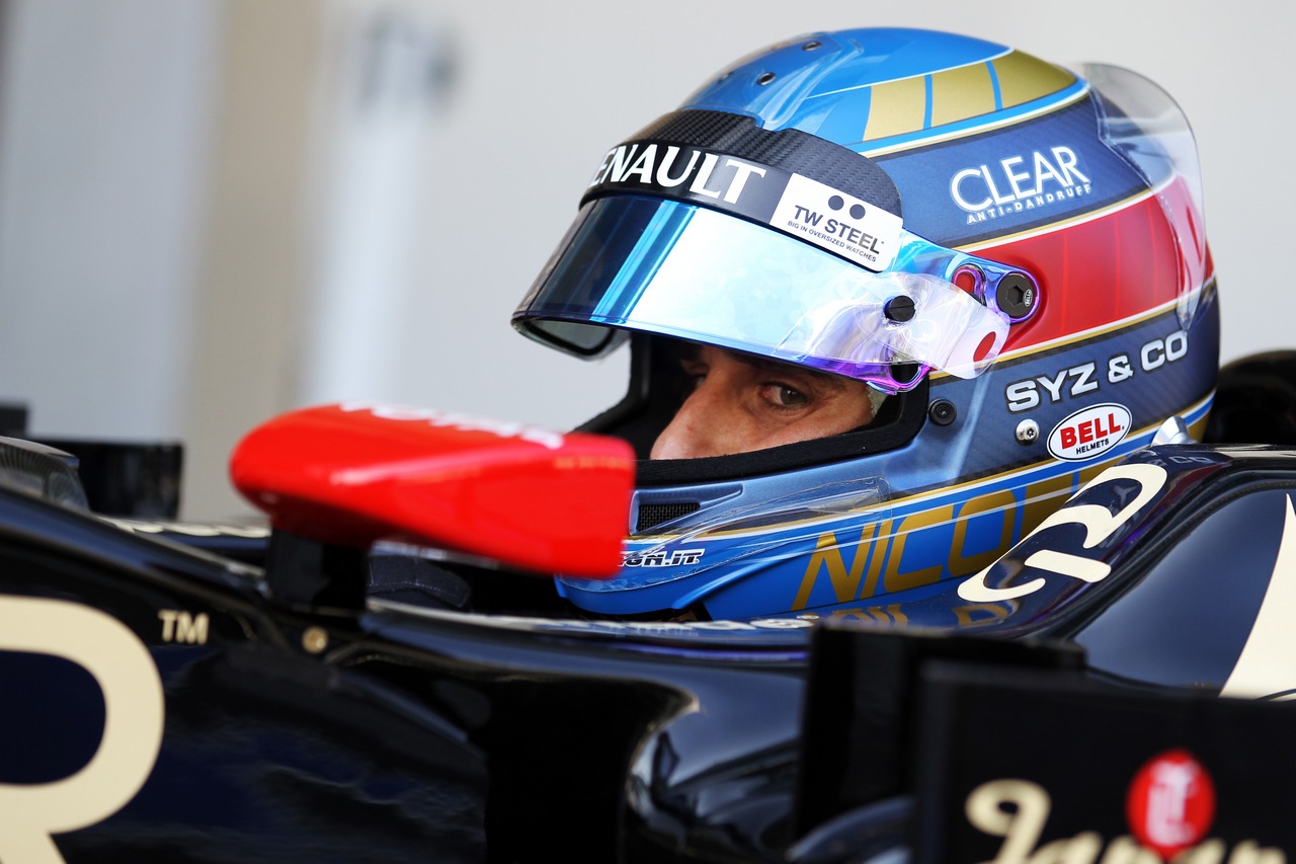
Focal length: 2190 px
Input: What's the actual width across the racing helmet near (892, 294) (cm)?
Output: about 29.3 centimetres
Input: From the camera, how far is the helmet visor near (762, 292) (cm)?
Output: about 103.0 centimetres
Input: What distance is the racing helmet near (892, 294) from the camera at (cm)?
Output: about 104.0 centimetres
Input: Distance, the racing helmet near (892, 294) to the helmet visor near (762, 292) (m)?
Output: about 0.063 metres
